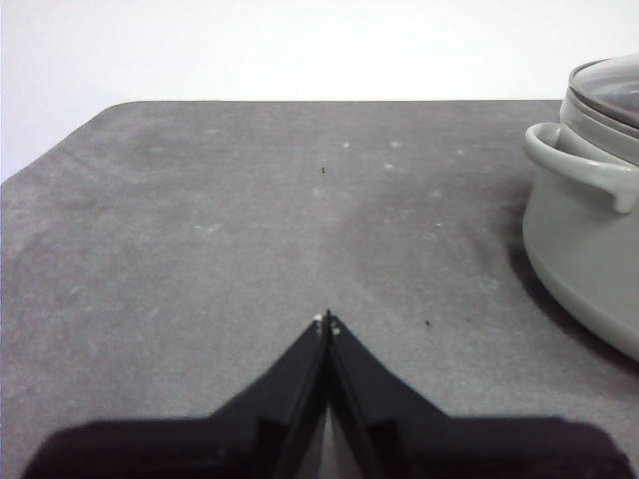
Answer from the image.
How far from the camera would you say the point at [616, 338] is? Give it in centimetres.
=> It's roughly 26 cm from the lens.
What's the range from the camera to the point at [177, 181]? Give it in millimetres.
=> That's 500 mm.
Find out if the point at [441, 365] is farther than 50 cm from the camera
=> no
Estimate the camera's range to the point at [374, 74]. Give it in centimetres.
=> 75 cm or so.
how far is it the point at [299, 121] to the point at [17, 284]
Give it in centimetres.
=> Estimated: 44 cm.
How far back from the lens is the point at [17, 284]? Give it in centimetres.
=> Somewhere near 34 cm.
